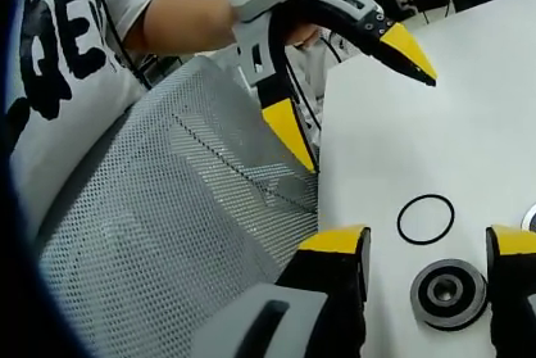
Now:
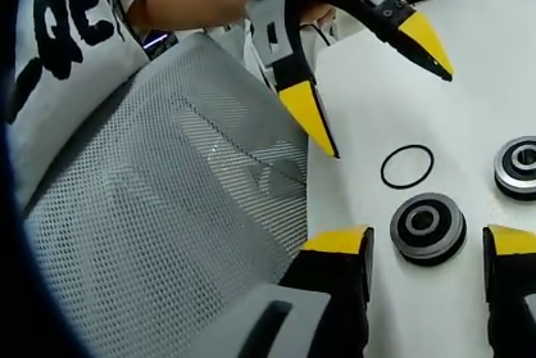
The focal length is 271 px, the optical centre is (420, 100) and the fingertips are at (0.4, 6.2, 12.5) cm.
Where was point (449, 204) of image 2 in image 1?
[472, 273]
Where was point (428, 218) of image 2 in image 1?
[451, 288]
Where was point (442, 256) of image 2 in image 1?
[464, 324]
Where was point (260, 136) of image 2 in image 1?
[263, 165]
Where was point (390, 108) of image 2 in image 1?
[404, 144]
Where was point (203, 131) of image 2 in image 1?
[203, 163]
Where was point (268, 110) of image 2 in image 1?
[263, 135]
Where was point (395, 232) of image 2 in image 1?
[415, 298]
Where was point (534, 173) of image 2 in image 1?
out of view
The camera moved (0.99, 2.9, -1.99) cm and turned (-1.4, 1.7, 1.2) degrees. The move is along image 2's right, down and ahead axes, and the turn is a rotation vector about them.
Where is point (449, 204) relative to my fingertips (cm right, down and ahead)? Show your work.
Match in image 1: (472, 273)
Lens distortion: too large to triangulate
Estimated depth ≈ 14.2 cm
Right of the camera ≈ 1.6 cm
Down from the camera ≈ 5.8 cm
From the fingertips = (right, down, depth) - fingertips = (1.6, 5.8, 14.2) - (0.4, 6.2, 12.5) = (1.2, -0.4, 1.7) cm
Between the fingers? no
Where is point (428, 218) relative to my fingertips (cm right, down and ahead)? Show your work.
Match in image 1: (451, 288)
Lens distortion: too large to triangulate
Estimated depth ≈ 13.7 cm
Right of the camera ≈ 0.5 cm
Down from the camera ≈ 6.4 cm
From the fingertips = (right, down, depth) - fingertips = (0.5, 6.4, 13.7) - (0.4, 6.2, 12.5) = (0.1, 0.2, 1.2) cm
Between the fingers? maybe
